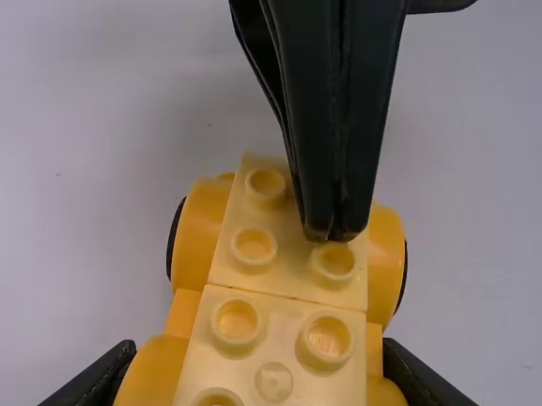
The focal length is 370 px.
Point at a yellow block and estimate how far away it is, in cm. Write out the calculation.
Position in the image: (273, 374)
Edge pixels: (183, 367), (365, 367)
Size in pixels = 365 - 183 = 182 px
Real size ≈ 3.2 cm
Distance = focal length * real size / size in pixels = 370 * 3.2 / 182 = 6.5 cm
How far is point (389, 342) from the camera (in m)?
0.086
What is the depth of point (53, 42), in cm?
19.5
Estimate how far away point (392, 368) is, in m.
0.079
